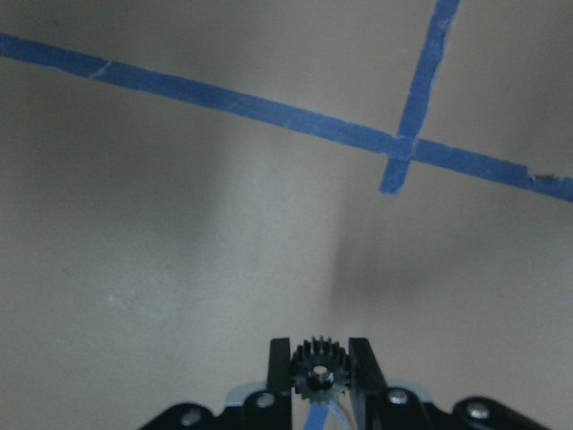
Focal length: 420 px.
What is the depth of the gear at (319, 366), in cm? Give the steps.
Real size ~ 2.2 cm
Edges: (317, 340), (323, 402)
Size in pixels = sqrt((323 - 317)**2 + (402 - 340)**2) = 62 px
Depth = focal length * real size / size in pixels = 420 * 2.2 / 62 = 14.9 cm
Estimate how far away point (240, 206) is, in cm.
19.5
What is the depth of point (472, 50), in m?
0.17
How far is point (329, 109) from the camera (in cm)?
18.4
